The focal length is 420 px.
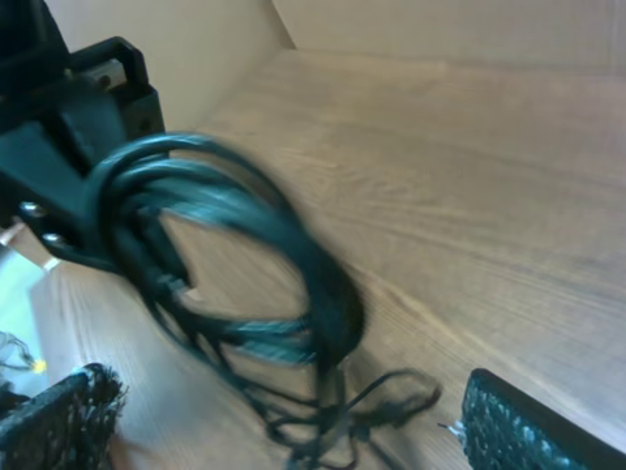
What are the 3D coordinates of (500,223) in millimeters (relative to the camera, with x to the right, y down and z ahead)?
(200, -12, 462)

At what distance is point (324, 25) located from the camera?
0.88 meters

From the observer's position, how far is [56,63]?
15.4 centimetres

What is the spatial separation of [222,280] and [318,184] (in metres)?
0.20

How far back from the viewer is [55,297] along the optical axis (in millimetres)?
798

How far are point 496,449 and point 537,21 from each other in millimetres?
617

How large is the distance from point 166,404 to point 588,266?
480mm

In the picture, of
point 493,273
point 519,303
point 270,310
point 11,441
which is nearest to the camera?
point 11,441

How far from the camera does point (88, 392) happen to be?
0.08m

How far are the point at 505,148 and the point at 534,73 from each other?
0.15 metres

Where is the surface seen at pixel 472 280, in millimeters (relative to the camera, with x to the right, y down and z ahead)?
(161, 46, 435)

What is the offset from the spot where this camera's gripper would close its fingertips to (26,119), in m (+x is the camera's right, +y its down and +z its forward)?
(-0.097, -0.075, 0.050)

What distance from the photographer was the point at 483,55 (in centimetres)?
64.6

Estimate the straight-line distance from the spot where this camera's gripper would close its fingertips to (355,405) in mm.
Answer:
341

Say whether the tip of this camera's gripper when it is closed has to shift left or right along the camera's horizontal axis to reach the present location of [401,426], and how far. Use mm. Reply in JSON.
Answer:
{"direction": "right", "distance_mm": 81}

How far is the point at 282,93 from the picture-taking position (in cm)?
89.7

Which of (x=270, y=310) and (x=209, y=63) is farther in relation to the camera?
(x=209, y=63)

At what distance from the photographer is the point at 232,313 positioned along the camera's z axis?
0.56 meters

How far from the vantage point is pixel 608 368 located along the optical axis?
0.34 m

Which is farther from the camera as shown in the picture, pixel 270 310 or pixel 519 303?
pixel 270 310

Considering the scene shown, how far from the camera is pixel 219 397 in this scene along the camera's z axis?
1.585 ft

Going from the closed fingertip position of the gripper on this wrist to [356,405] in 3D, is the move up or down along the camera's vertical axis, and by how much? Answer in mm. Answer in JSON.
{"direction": "down", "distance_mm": 128}

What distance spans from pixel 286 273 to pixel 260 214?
1.537 feet

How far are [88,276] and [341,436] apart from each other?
0.61 m

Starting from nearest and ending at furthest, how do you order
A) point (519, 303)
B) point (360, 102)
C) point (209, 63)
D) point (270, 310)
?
point (519, 303)
point (270, 310)
point (360, 102)
point (209, 63)

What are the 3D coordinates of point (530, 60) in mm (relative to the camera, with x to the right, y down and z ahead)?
(300, -241, 594)

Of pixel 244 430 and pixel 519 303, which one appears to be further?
pixel 244 430
